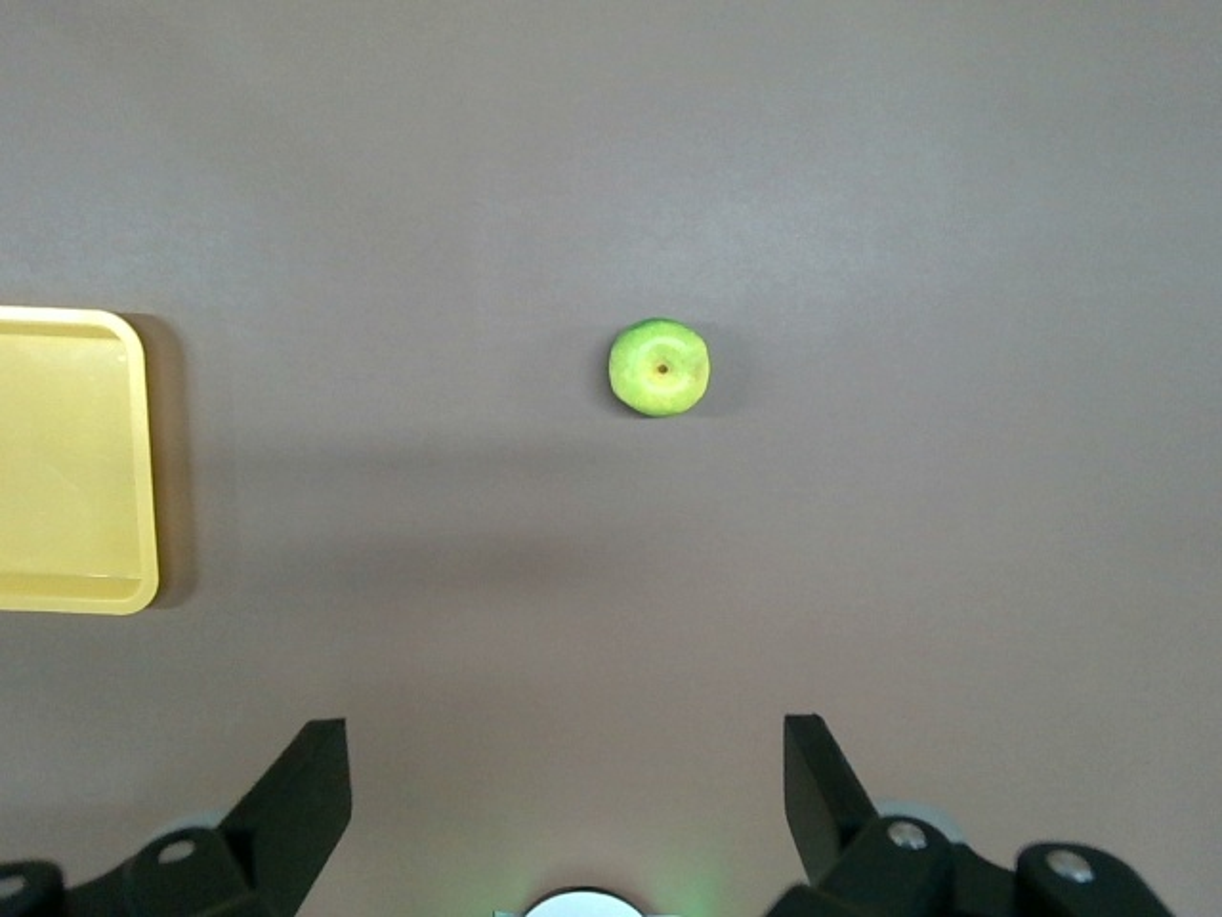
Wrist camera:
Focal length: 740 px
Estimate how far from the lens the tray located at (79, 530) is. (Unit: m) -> It's roughly 0.660 meters from the lens.
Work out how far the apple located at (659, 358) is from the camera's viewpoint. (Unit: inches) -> The camera is 22.3 inches from the apple located at (659, 358).
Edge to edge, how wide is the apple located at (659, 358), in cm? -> I'd estimate 7.6 centimeters.
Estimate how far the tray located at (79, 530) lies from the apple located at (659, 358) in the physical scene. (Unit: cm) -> Around 54.5 centimeters, point to point.
